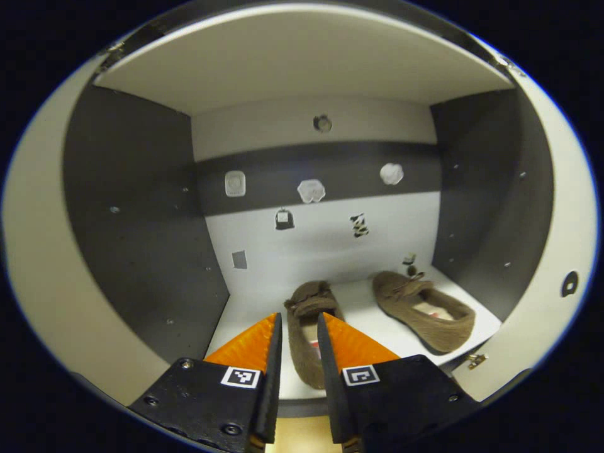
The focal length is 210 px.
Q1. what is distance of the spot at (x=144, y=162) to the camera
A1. That's 172 millimeters.

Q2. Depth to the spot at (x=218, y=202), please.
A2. Looks like 345 millimeters.

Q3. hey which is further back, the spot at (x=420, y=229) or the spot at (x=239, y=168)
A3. That's the spot at (x=420, y=229).

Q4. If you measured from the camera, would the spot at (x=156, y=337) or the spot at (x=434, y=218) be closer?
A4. The closer one is the spot at (x=156, y=337).

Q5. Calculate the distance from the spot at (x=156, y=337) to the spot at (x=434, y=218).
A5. About 537 millimeters, straight-line.

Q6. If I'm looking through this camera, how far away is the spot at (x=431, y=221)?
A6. 383 millimeters from the camera.

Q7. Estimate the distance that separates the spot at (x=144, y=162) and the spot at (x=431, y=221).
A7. Somewhere around 525 millimeters.

